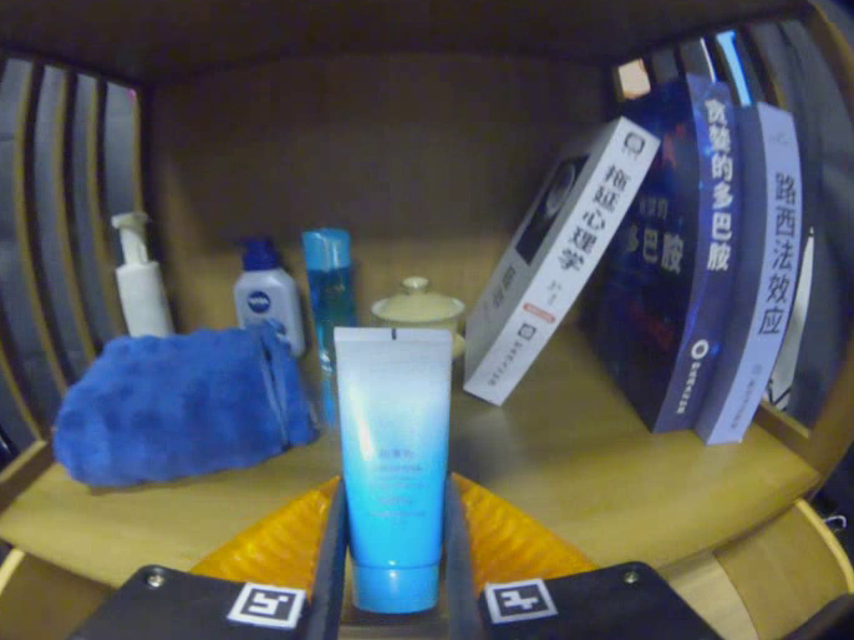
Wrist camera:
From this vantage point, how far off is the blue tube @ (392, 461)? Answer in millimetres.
123 mm

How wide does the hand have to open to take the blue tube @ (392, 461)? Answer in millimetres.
35 mm

